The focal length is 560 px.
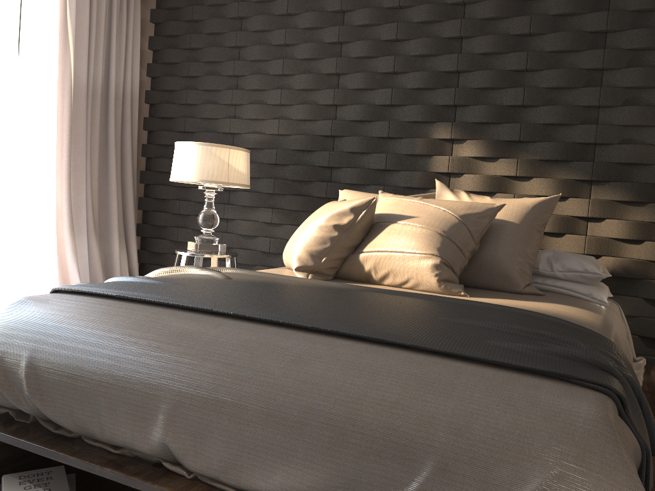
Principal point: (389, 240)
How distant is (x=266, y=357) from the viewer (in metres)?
1.34

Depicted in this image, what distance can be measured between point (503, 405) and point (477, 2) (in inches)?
108

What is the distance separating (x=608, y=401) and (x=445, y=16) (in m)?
2.71

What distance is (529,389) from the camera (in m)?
1.21

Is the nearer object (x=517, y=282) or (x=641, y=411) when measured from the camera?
(x=641, y=411)

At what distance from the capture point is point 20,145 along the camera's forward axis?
132 inches

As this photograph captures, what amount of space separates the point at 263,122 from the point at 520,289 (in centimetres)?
224

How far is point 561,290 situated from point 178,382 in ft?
6.05

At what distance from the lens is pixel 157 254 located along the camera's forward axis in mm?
4211

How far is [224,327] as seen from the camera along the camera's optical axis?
1.50 meters

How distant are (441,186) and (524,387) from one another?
1.74m

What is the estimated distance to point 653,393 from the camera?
2.38 meters

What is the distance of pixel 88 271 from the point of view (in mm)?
3809

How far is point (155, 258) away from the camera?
4217mm

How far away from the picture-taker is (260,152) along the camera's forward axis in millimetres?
3850

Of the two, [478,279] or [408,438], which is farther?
[478,279]

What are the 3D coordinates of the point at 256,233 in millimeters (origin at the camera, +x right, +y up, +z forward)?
(-905, 47, 3842)

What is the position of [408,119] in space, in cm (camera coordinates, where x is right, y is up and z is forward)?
(12, 73, 342)

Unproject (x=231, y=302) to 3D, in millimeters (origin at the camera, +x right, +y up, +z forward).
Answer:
(-467, -184, 1668)

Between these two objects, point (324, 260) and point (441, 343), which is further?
point (324, 260)

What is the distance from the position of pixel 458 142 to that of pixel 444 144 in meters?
0.08

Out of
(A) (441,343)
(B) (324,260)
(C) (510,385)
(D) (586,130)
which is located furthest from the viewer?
(D) (586,130)

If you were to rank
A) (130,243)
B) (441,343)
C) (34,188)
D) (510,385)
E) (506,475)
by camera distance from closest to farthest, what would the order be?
1. (506,475)
2. (510,385)
3. (441,343)
4. (34,188)
5. (130,243)
